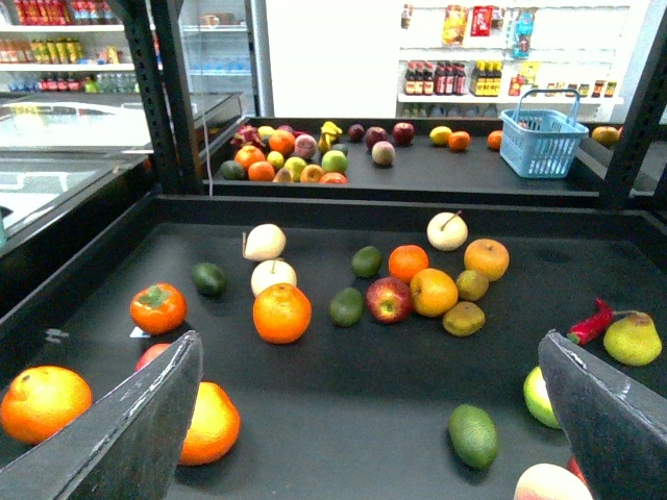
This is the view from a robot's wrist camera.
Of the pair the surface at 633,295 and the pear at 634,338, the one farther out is the surface at 633,295.
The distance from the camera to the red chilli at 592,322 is 69.5 cm.
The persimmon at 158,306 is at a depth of 67.4 cm.
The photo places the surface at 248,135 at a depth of 151.0 cm.
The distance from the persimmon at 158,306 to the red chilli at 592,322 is 72.2 cm.
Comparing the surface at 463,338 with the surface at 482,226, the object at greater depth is the surface at 482,226.
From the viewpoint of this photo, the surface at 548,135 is 131.5 cm away.
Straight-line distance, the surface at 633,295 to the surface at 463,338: 38.2 cm.
